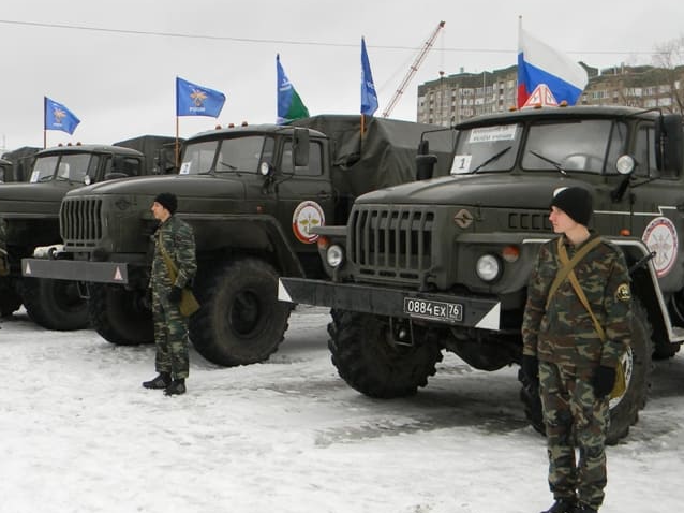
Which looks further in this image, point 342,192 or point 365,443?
point 342,192

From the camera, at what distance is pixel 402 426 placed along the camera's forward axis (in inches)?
242

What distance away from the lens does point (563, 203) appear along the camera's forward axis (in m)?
4.17

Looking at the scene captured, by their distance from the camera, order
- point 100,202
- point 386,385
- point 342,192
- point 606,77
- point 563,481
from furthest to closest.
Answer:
point 606,77 → point 342,192 → point 100,202 → point 386,385 → point 563,481

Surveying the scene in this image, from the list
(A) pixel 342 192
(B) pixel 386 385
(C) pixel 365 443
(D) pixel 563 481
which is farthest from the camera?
(A) pixel 342 192

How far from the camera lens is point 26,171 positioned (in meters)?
12.1

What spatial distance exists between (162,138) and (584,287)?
10.7 metres

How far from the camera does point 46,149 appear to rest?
11.3 metres

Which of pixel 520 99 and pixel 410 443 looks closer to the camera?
pixel 410 443

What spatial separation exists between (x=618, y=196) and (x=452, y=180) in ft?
3.58

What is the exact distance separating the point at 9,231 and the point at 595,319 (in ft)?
25.9

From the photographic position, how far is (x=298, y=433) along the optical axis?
5.81 metres

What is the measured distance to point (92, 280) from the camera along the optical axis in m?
7.92

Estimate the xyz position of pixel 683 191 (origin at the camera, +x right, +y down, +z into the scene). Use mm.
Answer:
(2488, -474, 6681)

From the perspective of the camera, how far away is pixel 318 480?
15.9 feet

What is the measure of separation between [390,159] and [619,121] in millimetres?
3739

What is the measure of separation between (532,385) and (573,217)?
1492 mm

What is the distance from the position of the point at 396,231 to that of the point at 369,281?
456 mm

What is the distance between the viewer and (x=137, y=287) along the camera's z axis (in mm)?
8204

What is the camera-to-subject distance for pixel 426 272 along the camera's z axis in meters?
5.66

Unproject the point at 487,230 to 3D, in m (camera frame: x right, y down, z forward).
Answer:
(0.91, -0.17, 5.67)

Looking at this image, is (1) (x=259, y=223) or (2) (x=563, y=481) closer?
(2) (x=563, y=481)

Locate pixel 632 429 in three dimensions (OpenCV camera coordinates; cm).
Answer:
(199, 119, 625)
